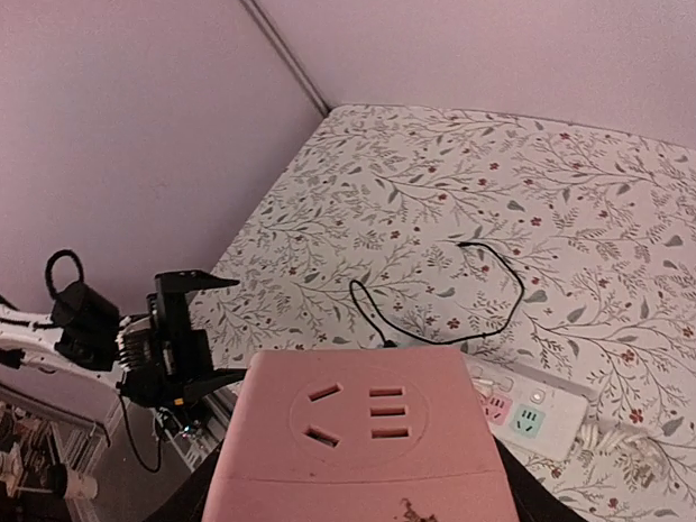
Tell which is farther away: the surface at 310,146 or the surface at 556,451. -> the surface at 310,146
What distance separates the surface at 70,199 from the camera? -> ~61.3 centimeters
Is the surface at 229,245 farther from the camera than the surface at 443,278, or is it the other way around? -> the surface at 229,245
Could you estimate how far the surface at 164,118 is from the camera? -> ~71.2 centimeters
Estimate how far from the lens the surface at 159,331 is. -> ~36.5 centimeters
Distance of the surface at 556,451 relative to the surface at 159,331? -> ~44.5 centimeters
Let me check the distance from the surface at 229,245 to the surface at 70,199. -> ~41.4 centimeters
